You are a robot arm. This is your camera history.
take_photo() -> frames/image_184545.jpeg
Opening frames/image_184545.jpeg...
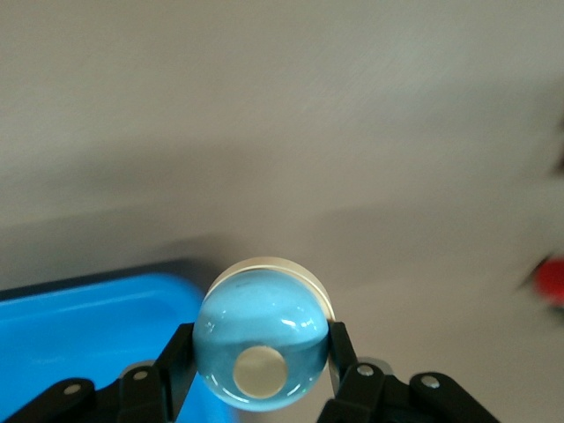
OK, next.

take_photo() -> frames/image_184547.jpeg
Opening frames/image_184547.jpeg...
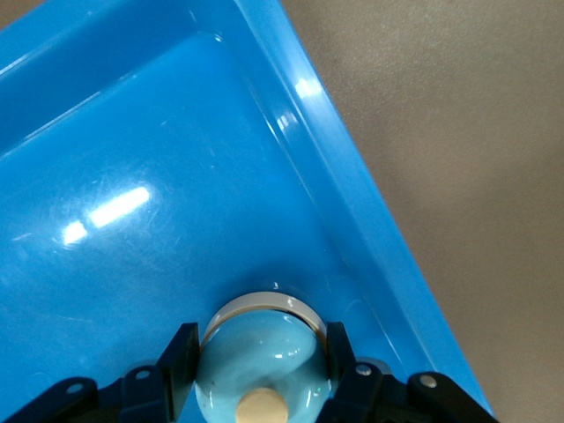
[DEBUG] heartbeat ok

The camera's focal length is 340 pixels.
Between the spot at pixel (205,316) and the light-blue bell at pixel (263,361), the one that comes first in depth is the light-blue bell at pixel (263,361).
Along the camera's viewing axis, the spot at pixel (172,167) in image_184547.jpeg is 159 millimeters out.
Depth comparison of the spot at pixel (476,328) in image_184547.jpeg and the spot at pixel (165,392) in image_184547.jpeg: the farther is the spot at pixel (476,328) in image_184547.jpeg.
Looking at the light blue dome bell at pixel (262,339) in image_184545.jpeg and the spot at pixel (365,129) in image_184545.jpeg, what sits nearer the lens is the light blue dome bell at pixel (262,339) in image_184545.jpeg.
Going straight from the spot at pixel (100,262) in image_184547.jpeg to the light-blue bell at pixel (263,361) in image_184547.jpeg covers 97 millimeters.
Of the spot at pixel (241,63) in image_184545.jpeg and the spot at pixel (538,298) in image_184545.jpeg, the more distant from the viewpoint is the spot at pixel (538,298) in image_184545.jpeg.
